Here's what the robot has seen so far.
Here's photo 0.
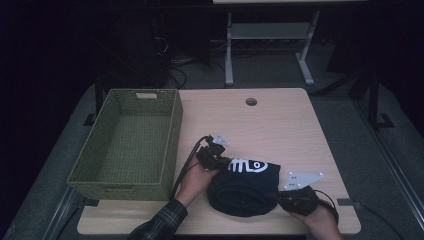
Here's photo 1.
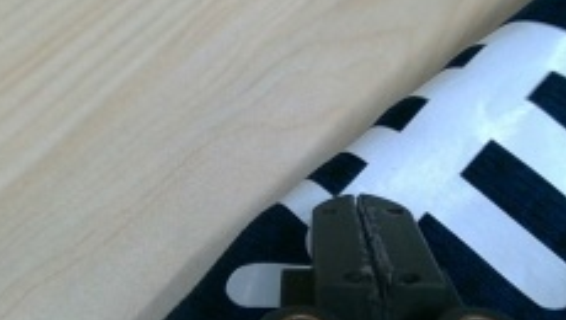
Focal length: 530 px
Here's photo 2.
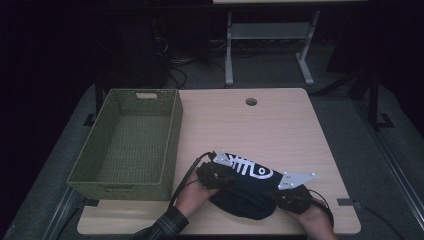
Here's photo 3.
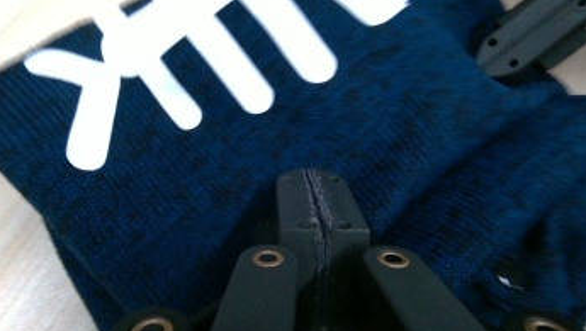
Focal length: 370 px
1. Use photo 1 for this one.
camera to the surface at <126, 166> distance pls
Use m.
0.150 metres
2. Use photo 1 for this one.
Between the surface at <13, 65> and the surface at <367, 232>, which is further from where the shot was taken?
the surface at <13, 65>
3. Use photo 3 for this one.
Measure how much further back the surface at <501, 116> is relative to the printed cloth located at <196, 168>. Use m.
0.026 metres
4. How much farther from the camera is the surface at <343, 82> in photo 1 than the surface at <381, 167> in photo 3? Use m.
0.047 metres
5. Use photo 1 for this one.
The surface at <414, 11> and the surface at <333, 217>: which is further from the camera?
the surface at <414, 11>
